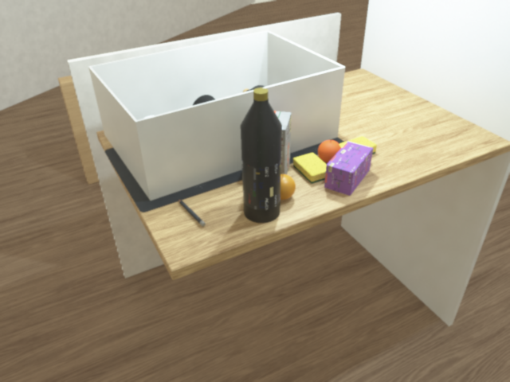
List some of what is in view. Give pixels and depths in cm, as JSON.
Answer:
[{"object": "sponge", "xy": [310, 167], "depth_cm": 120.4}, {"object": "box", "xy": [348, 168], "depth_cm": 112.0}]

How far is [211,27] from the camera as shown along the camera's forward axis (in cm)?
515.5

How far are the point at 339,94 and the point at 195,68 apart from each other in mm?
475

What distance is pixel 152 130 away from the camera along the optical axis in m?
1.045

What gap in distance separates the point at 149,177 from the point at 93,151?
674 mm

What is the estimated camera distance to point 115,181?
1785mm

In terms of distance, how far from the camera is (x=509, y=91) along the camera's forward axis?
4.286 ft

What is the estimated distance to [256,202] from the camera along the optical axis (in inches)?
40.58

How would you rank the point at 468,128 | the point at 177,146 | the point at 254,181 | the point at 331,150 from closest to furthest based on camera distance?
the point at 254,181
the point at 177,146
the point at 331,150
the point at 468,128

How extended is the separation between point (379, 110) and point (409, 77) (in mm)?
213

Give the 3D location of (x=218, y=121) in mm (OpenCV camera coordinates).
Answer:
(-90, -172, 1129)

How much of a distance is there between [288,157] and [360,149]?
0.189 metres

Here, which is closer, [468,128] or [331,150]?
[331,150]

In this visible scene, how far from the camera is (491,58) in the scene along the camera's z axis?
1.327 meters

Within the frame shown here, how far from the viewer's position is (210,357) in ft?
5.680

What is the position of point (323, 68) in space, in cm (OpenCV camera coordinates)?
(19.9, -36.0, 133.6)

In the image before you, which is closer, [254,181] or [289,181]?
[254,181]

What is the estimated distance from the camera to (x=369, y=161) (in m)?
1.206
